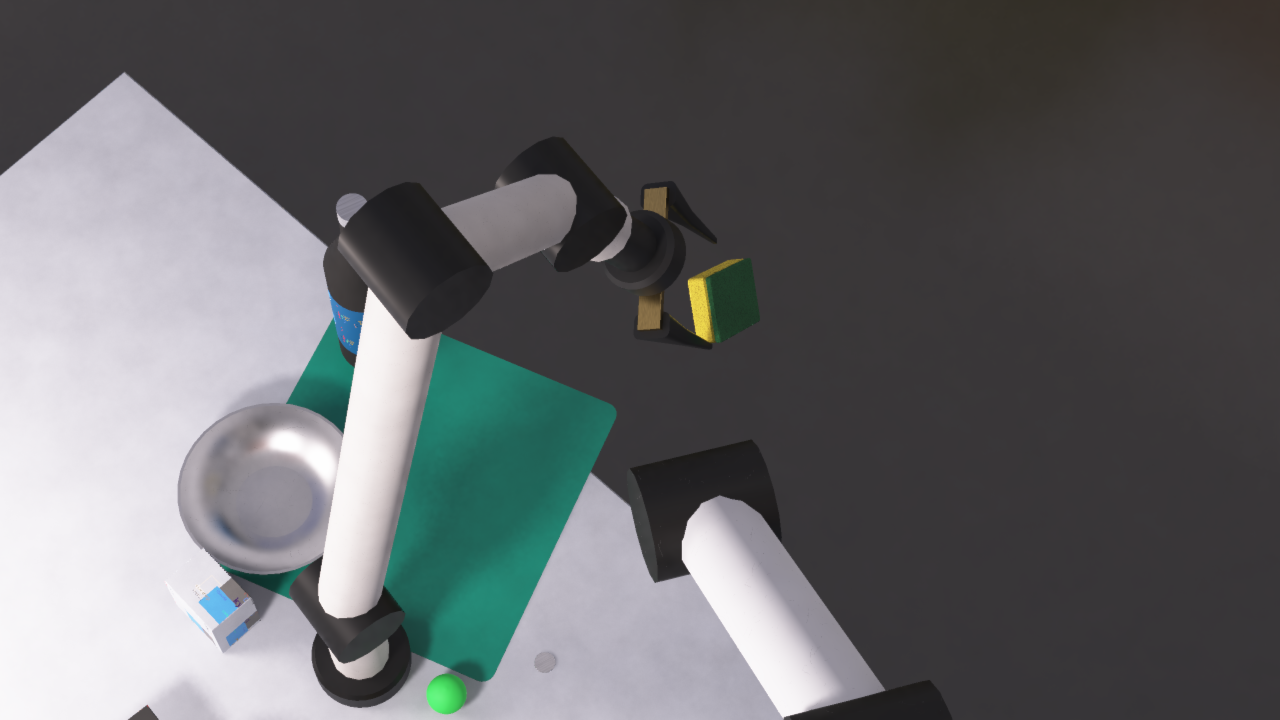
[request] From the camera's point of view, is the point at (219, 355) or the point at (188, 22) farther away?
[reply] The point at (188, 22)
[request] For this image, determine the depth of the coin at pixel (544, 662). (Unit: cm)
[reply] 210 centimetres
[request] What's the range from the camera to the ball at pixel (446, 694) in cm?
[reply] 205 centimetres
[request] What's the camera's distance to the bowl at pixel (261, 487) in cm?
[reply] 216 centimetres
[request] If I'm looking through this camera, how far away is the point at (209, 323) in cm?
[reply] 224 centimetres
